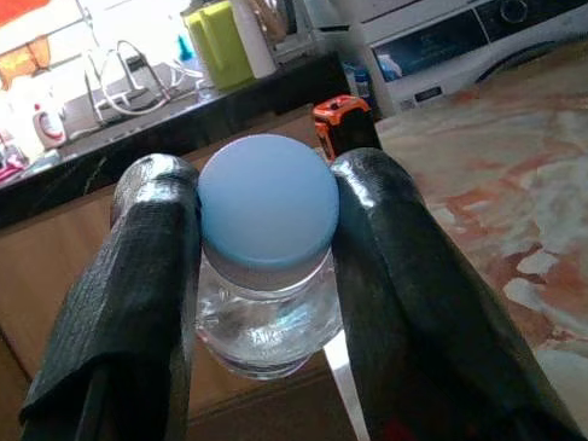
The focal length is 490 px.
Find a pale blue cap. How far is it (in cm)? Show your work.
Location: (267, 187)
Endpoints: (268, 134), (268, 288)
Span in the image = 288 - 134 = 154 px
Actual span ~ 3.1 cm
Distance from the camera = focal length * actual span / span in the image = 490 * 3.1 / 154 = 9.9 cm
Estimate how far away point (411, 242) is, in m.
0.070
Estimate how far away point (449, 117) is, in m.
0.700
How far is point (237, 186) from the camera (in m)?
0.095
